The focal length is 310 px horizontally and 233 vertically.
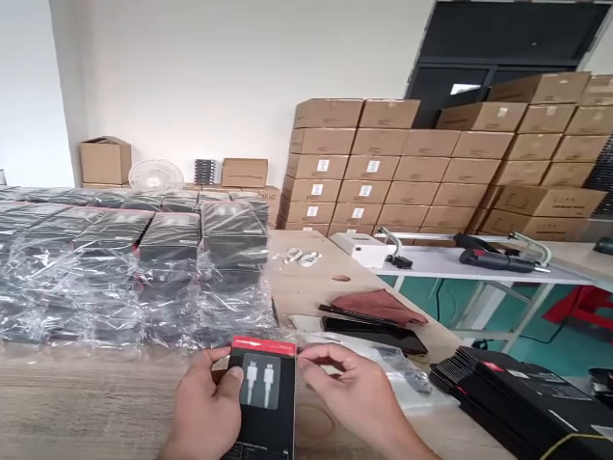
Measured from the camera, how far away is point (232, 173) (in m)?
2.414

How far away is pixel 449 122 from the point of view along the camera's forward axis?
9.169 ft

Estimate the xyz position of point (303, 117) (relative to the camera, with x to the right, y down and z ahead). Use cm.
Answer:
(-4.7, -103.7, 231.0)

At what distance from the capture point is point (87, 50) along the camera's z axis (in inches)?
68.12

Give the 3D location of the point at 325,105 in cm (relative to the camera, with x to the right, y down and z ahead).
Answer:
(9.4, -108.9, 226.0)

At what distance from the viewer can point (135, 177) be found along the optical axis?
146.4 cm

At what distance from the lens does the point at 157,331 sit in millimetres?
417

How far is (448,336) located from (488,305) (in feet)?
3.758

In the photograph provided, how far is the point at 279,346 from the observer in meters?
0.384

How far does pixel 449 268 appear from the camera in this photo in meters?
1.283

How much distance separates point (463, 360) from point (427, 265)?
0.763m

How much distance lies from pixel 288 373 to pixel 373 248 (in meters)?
0.812

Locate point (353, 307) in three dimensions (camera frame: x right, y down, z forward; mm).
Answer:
(87, 214, 704)

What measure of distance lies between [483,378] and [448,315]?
2.396 meters

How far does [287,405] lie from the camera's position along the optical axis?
335 mm

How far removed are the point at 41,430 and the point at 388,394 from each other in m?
0.393

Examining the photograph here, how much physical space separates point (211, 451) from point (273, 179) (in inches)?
102.70

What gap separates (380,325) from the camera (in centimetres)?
66.4
